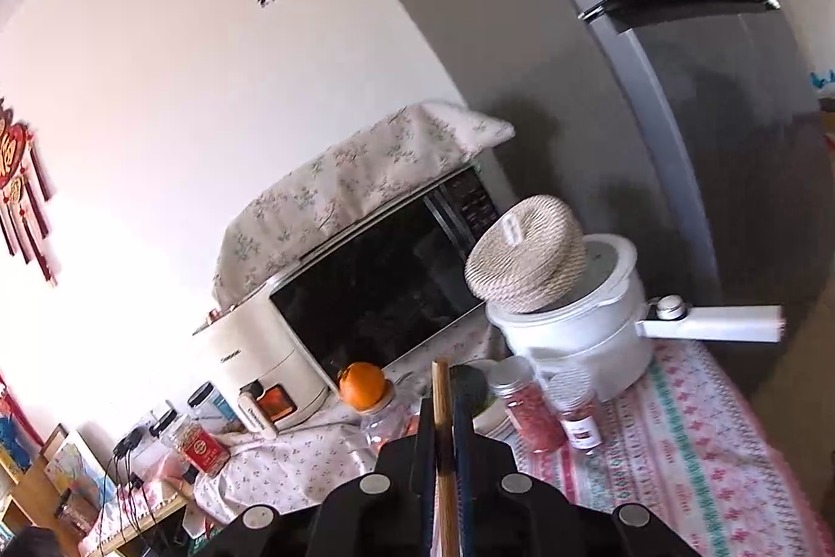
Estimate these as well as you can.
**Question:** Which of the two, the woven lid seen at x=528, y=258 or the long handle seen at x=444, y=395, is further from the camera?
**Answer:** The woven lid.

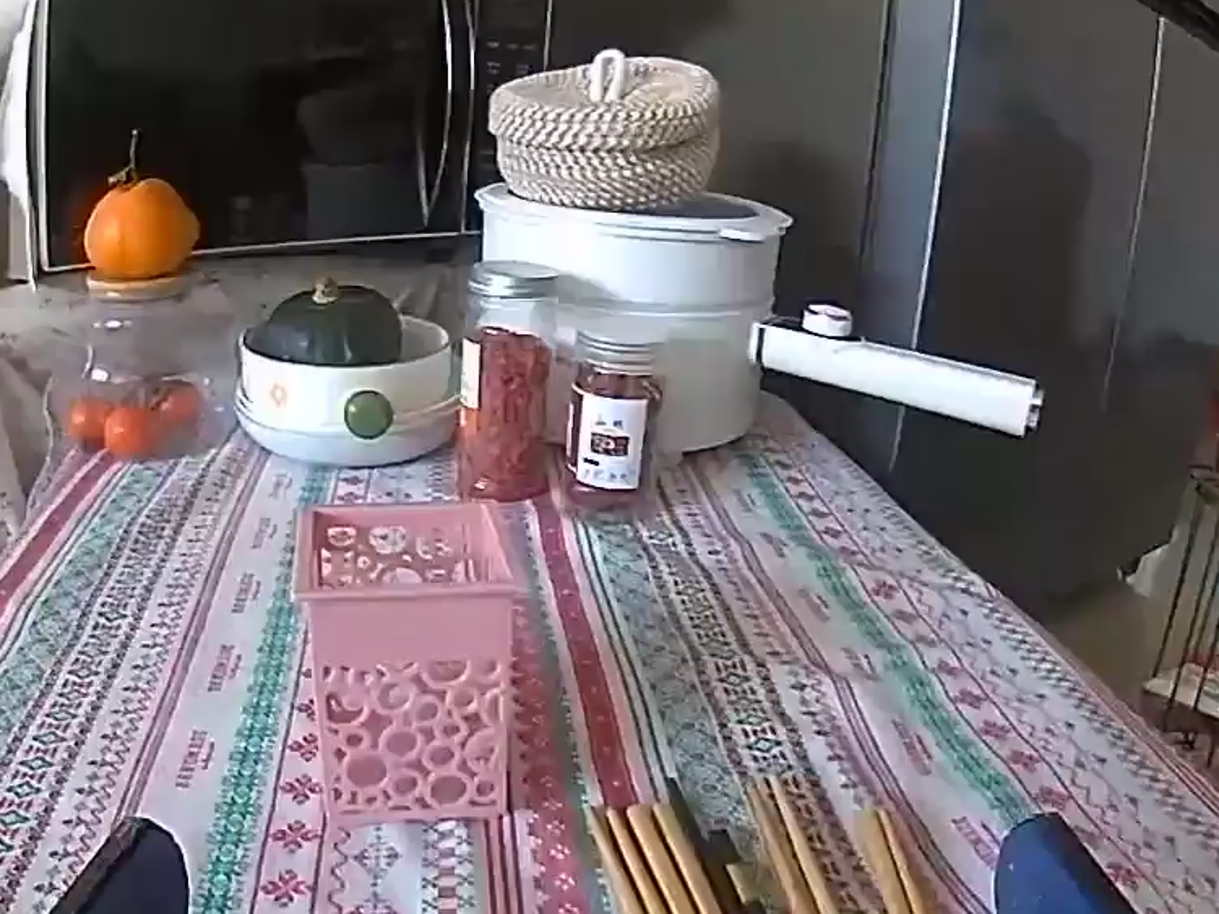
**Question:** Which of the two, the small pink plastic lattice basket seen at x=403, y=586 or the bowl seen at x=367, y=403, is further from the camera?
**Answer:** The bowl.

